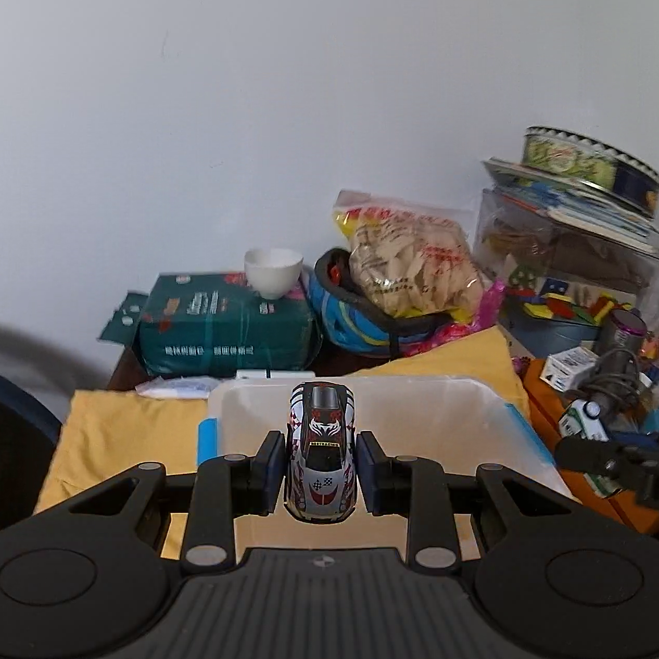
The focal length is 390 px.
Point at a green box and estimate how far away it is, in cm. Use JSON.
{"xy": [197, 325], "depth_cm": 54.8}
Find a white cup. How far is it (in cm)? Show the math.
Location: (272, 270)
Edge pixels: (245, 274), (299, 274)
Size in the image = 299 - 245 = 54 px
True size ≈ 8.4 cm
Distance from the camera = focal length · true size / size in the image = 390 · 8.4 / 54 = 60.7 cm
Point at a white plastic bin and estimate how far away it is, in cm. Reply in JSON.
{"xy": [451, 421], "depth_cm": 39.3}
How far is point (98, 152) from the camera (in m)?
0.548
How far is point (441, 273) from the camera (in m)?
0.584
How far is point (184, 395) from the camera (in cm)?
48.0
